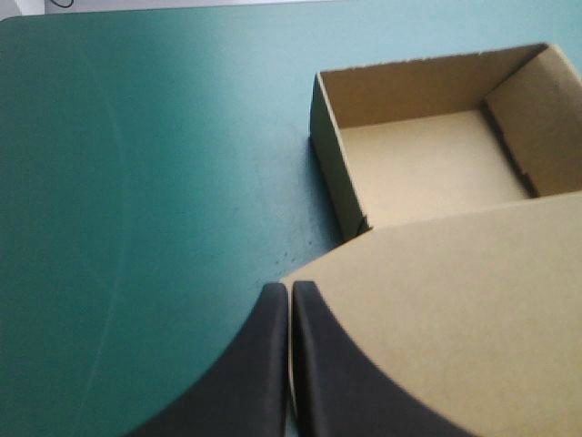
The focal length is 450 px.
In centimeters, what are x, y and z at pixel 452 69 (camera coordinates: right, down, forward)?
(17.9, -13.7, 49.2)

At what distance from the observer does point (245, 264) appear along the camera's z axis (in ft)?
1.546

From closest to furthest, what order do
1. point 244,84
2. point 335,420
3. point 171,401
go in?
point 335,420
point 171,401
point 244,84

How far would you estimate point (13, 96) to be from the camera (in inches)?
22.79

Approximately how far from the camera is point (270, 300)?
103 mm

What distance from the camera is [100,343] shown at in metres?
0.430

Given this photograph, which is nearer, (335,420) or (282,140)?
(335,420)

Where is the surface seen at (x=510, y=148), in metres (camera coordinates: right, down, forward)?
(0.269, -0.057, 0.546)

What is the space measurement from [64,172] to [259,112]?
0.241 meters

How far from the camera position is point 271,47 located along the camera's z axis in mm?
632

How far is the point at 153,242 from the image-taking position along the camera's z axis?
1.581 feet

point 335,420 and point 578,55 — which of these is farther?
point 578,55

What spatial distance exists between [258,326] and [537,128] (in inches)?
19.84

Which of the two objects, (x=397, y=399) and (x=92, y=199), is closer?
(x=397, y=399)

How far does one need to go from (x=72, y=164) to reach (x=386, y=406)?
0.539m

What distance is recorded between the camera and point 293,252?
0.478m

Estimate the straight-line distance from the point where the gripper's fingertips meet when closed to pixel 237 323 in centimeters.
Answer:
33.8

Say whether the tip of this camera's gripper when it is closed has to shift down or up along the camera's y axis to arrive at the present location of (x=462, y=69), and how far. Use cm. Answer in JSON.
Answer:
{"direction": "up", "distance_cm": 17.0}

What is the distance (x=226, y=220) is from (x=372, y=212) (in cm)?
16.2

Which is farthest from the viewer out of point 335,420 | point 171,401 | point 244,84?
point 244,84

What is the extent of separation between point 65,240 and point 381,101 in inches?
14.98

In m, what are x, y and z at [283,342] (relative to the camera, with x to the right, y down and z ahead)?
(-0.001, 0.029, 0.089)

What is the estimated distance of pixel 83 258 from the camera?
47.2 centimetres

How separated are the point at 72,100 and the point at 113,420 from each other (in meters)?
0.384

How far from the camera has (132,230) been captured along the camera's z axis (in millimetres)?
488

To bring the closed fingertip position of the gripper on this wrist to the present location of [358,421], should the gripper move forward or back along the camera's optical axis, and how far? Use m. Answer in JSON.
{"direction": "back", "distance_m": 0.059}

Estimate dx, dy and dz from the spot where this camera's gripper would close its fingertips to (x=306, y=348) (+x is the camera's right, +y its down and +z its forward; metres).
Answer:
(0.002, -0.003, -0.035)
